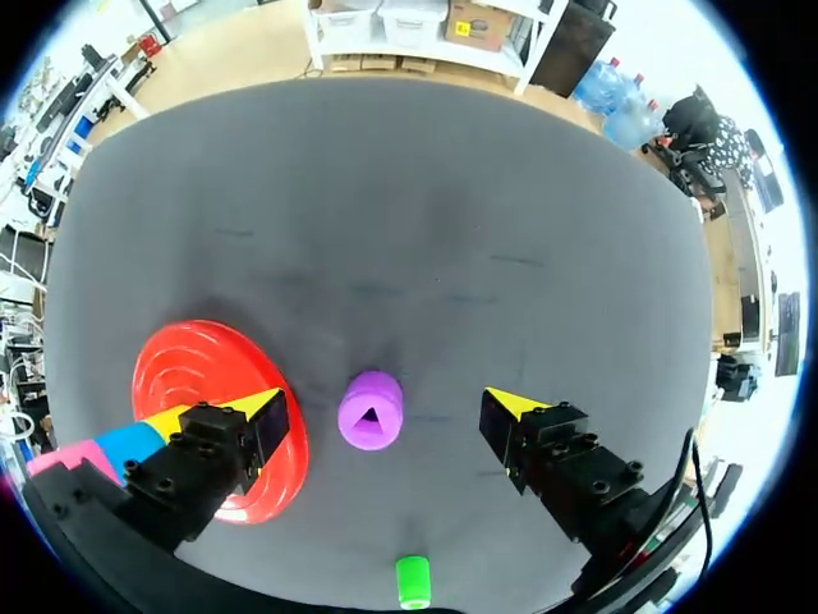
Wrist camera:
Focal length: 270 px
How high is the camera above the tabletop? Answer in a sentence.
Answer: The camera is 18cm above the tabletop.
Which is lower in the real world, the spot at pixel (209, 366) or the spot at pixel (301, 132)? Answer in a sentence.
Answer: Of the spot at pixel (209, 366) and the spot at pixel (301, 132), the spot at pixel (301, 132) is lower.
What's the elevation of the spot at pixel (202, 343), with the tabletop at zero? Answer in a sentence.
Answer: Relative to the tabletop, the height of the spot at pixel (202, 343) is 2cm.
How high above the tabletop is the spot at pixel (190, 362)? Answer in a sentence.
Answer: Measured up from the tabletop, the spot at pixel (190, 362) is at 2cm.
